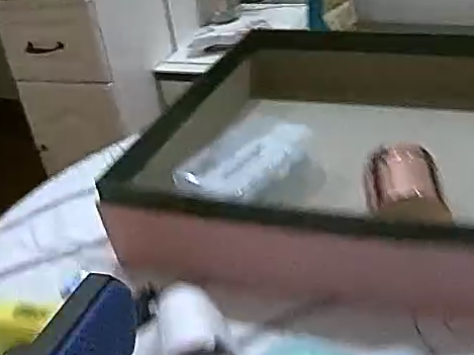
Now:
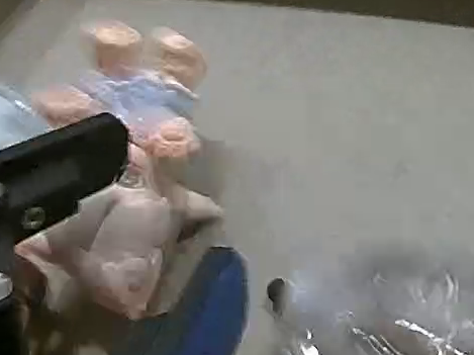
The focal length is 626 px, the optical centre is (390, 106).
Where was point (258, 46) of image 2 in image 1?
[402, 125]
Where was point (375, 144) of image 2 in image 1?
[469, 157]
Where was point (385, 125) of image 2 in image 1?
[473, 151]
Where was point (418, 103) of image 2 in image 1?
out of view
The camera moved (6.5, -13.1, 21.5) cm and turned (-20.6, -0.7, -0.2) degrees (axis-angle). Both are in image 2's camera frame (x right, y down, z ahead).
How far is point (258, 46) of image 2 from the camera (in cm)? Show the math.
Same point in image 1: (402, 125)
Lens distortion: small
Corrected for the turn = (402, 125) rotated by (20.6, 0.7, 0.2) degrees = (411, -108)
Parallax in y = -108 - 46 = -154 px
Pixels from centre = -108 - 106 = -214 px
Depth = (focal length × move down - pixels from centre × move ahead) / parallax = (626 × (-13.1) - (-214) × 21.5) / (-154) = (-8200.6 - (-4601)) / (-154) = -3599.6 / (-154) = 23.4 cm
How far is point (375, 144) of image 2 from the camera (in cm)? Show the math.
Same point in image 1: (469, 157)
Lens distortion: small
Corrected for the turn = (469, 157) rotated by (20.6, 0.7, 0.2) degrees = (480, -73)
Parallax in y = -73 - 144 = -217 px
Pixels from centre = -73 - 106 = -179 px
Depth = (focal length × move down - pixels from centre × move ahead) / parallax = (626 × (-13.1) - (-179) × 21.5) / (-217) = (-8200.6 - (-3848.5)) / (-217) = -4352.1 / (-217) = 20.1 cm
